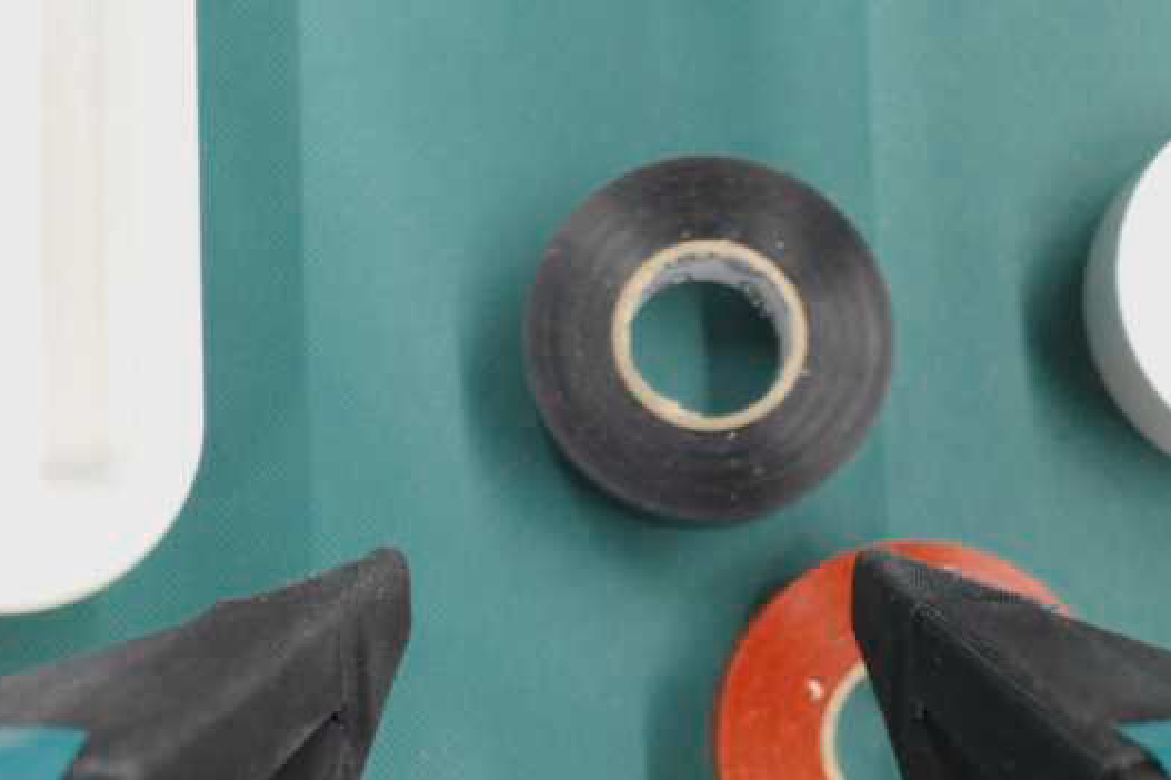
Operator: How far should the jaws open to grab the black tape located at 678,472 (cm)?
Robot: 6.8 centimetres
